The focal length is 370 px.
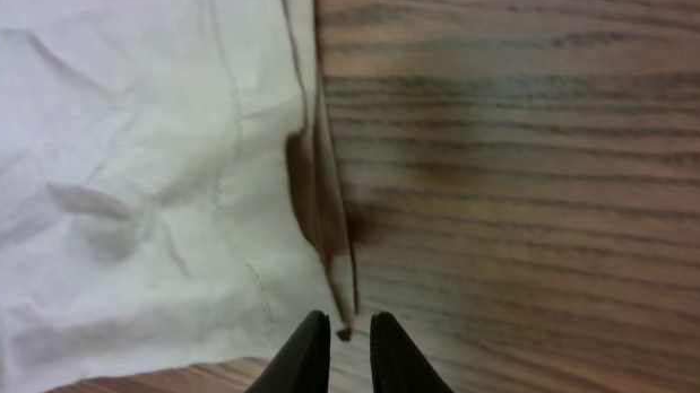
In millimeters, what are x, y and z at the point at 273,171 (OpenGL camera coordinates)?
(-31, 10, -150)

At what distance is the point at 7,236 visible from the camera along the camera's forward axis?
185mm

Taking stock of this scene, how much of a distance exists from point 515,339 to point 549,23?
118 millimetres

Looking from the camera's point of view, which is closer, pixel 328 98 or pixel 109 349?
pixel 328 98

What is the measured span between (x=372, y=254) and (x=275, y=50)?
0.09m

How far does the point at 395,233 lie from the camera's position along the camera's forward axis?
0.482 feet

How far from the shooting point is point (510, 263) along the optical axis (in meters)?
0.14

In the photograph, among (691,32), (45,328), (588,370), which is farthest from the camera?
(45,328)

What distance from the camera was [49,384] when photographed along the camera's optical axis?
0.20 meters

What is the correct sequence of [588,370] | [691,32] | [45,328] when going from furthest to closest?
1. [45,328]
2. [588,370]
3. [691,32]

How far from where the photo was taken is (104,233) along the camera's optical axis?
0.17 meters

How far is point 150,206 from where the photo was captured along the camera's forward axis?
164mm

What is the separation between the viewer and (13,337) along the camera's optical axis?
0.643ft

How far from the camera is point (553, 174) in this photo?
0.431 ft

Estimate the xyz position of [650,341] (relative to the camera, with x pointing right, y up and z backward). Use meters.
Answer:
(0.112, -0.054, -0.135)

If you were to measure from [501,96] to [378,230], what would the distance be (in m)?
0.07

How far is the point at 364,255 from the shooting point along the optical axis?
0.496 feet

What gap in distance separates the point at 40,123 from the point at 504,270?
0.710 feet

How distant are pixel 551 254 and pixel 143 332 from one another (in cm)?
18.8

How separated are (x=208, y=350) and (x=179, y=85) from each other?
0.12 meters

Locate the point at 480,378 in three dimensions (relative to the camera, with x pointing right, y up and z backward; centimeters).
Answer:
(5.4, -7.6, -15.1)

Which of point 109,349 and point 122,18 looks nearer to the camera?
point 122,18
